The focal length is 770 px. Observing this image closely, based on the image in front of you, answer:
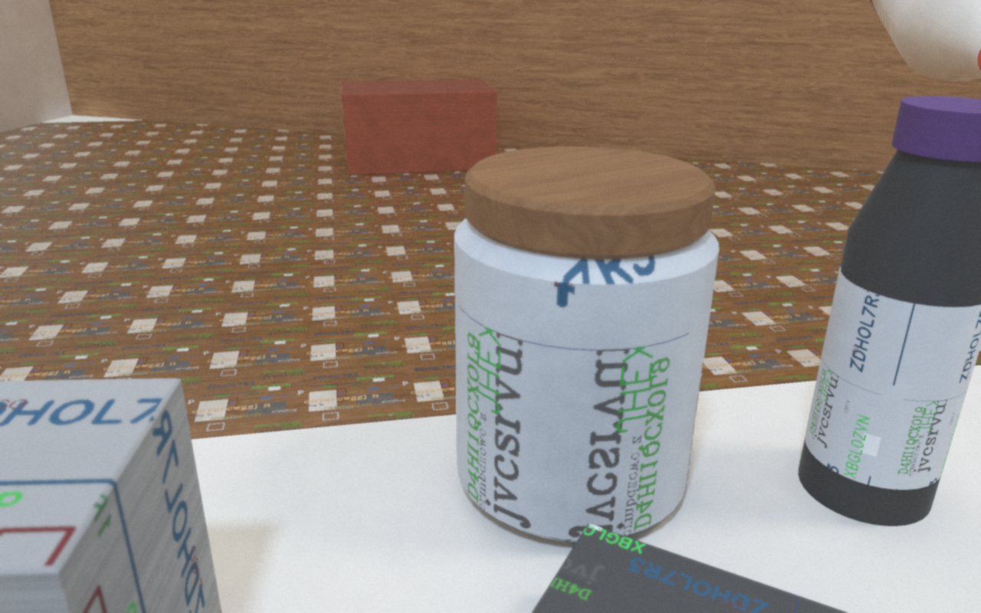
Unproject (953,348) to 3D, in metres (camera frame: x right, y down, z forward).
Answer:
(0.137, 0.012, 0.229)

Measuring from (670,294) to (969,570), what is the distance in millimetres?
132

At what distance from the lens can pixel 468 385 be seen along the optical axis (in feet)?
0.794

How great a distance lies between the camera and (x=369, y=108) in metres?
3.086

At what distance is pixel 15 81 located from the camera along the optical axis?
394.9 cm

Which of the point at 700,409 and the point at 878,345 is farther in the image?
the point at 700,409

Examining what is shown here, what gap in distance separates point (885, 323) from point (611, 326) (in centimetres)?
8.9

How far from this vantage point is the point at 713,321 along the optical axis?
192.1 centimetres

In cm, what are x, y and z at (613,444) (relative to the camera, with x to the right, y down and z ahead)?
(3.6, 4.0, 22.6)

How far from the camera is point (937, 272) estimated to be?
22.0 centimetres

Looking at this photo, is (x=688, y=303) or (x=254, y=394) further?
(x=254, y=394)

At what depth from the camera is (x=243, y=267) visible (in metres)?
2.223

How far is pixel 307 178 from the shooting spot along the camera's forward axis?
3127 millimetres

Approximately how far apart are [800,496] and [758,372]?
1.495 meters

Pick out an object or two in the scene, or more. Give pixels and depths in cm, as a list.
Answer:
- bottle (902,324): 22.9 cm

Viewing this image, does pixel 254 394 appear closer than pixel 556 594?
No

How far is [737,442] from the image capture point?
0.300 meters

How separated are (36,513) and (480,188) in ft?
0.434
